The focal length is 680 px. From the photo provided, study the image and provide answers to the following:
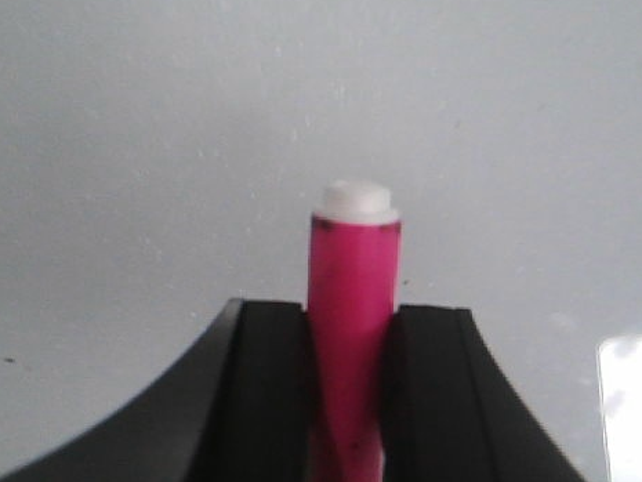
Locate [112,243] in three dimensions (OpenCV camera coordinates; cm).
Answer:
(-5.5, 0.1, 18.3)

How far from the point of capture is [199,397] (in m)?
0.086

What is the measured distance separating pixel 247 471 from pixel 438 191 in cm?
11.4

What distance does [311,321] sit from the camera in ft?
0.364

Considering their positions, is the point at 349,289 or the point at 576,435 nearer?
the point at 349,289

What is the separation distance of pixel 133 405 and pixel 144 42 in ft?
0.386

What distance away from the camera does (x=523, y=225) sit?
0.577ft

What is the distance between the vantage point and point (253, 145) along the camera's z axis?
17.7 centimetres

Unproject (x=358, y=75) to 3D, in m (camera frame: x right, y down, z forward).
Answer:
(0.010, -0.043, 0.173)

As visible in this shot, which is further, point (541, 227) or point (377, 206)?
point (541, 227)

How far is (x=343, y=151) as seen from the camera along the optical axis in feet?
0.578

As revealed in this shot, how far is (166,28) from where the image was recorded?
0.573 ft

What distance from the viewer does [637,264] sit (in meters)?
0.175

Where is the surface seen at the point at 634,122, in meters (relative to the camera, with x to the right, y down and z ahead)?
(0.081, -0.031, 0.170)

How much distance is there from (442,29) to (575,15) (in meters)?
0.034

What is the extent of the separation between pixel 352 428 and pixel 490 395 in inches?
1.14

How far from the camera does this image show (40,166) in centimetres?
18.2

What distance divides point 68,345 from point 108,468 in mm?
125

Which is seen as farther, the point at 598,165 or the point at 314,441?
the point at 598,165

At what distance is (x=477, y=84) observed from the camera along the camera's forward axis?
17.2 centimetres

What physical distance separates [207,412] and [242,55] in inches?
4.52
